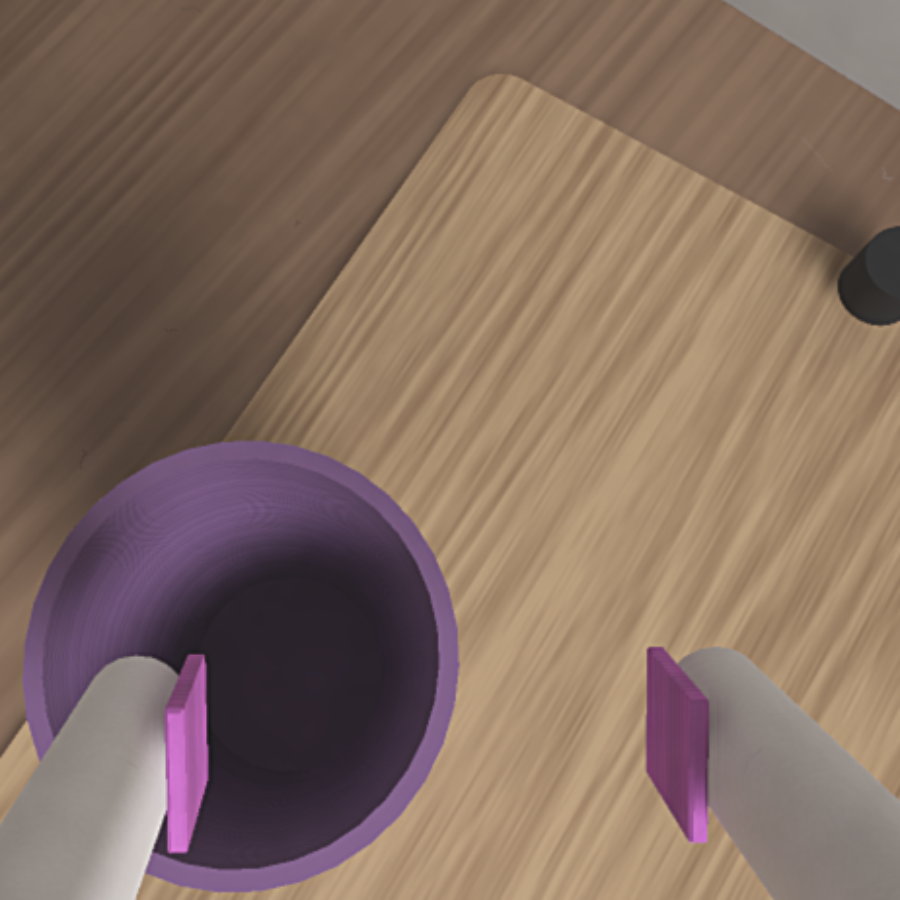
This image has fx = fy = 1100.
What's the forward offset of the cap located at (893, 275) from the fingertips along the tool axis? About 3.9 in.
how much do we translate the arm in the plane normal to the approach direction to target the cap located at (893, 275) Right by 4.4 in and up by 2.4 in.
Would the gripper have to move left or right to meet the cup located at (279, 641)? Left.
How far is the spot at pixel (856, 489) displaced sideways from the gripper fingers? Right by 4.1 in.
What's the image-vertical offset of the spot at pixel (856, 489) from the gripper's line in the wrist camera? Up by 0.5 in.
Depth reading at the cup located at (279, 641)? About 9.5 in.
